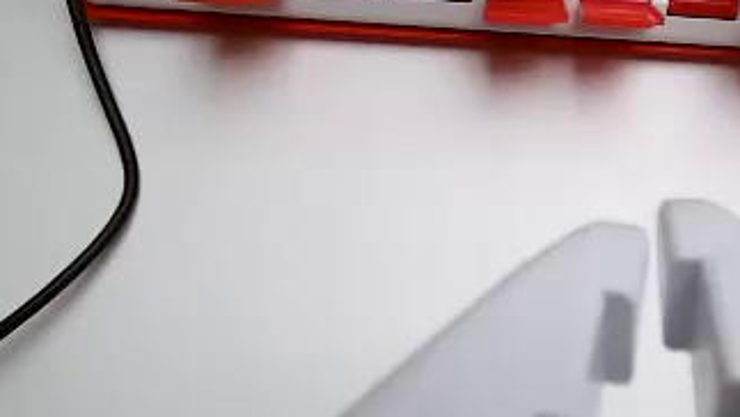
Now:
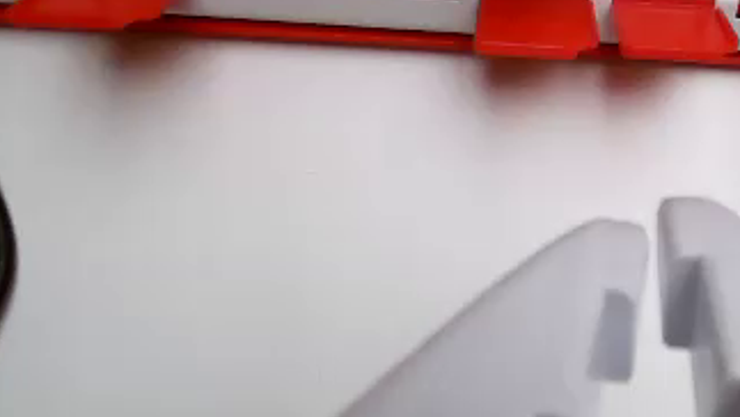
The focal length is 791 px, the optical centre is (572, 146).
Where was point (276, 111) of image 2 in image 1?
[335, 88]
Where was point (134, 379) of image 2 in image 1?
[224, 276]
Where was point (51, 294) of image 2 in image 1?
[165, 214]
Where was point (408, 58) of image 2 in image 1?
[432, 52]
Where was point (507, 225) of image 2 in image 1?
[504, 169]
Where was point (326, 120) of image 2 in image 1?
[372, 94]
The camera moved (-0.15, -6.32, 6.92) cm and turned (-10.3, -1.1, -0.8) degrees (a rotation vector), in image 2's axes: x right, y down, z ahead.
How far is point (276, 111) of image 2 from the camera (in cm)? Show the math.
Same point in image 1: (335, 88)
Lens distortion: small
With the camera's turn undone = (335, 88) rotated by (10.3, 1.1, 0.8) degrees = (346, -61)
Parallax in y = -61 - 111 = -172 px
Pixels from centre = -61 - 146 = -207 px
Depth = (focal length × move down - pixels from centre × move ahead) / parallax = (791 × (-6.32) - (-207) × 6.92) / (-172) = (-4999.12 - (-1432.44)) / (-172) = -3566.68 / (-172) = 20.7 cm
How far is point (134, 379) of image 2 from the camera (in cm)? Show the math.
Same point in image 1: (224, 276)
Lens distortion: small
With the camera's turn undone = (224, 276) rotated by (10.3, 1.1, 0.8) degrees = (245, 128)
Parallax in y = 128 - 379 = -251 px
Pixels from centre = 128 - 146 = -18 px
Depth = (focal length × move down - pixels from centre × move ahead) / parallax = (791 × (-6.32) - (-18) × 6.92) / (-251) = (-4999.12 - (-124.56)) / (-251) = -4874.56 / (-251) = 19.4 cm
